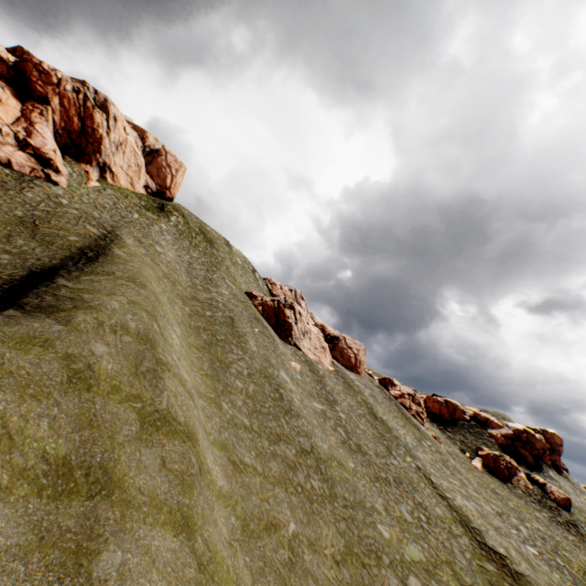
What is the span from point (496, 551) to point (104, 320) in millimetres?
35607

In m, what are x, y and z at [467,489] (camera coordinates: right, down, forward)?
(20.91, 23.54, 35.12)

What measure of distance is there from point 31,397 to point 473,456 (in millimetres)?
63049

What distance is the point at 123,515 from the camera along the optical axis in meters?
8.84

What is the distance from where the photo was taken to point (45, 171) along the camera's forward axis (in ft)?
106

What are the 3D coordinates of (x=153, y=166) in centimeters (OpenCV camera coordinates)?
(-2462, -2236, 5166)

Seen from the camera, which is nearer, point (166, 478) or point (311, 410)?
point (166, 478)

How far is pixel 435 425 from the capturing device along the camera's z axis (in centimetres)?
5825

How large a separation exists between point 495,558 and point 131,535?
3096 centimetres

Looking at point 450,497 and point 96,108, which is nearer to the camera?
point 450,497

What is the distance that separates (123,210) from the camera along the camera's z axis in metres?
38.8

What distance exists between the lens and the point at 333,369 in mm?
45812

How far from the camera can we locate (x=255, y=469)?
709 inches

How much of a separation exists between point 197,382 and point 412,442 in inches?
1198

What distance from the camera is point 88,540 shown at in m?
7.83

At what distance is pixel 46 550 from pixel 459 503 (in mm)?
35035

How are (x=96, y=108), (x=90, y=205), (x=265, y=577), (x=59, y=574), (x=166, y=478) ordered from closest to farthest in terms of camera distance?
(x=59, y=574) < (x=166, y=478) < (x=265, y=577) < (x=90, y=205) < (x=96, y=108)

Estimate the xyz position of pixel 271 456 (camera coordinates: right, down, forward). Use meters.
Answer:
(-1.47, 11.18, 20.05)

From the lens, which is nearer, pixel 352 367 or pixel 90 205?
pixel 90 205

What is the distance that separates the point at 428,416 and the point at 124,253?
6263cm

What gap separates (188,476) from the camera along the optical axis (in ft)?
39.0

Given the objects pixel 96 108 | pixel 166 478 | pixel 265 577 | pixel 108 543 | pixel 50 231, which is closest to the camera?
pixel 108 543

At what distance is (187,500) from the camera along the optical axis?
11.1 m
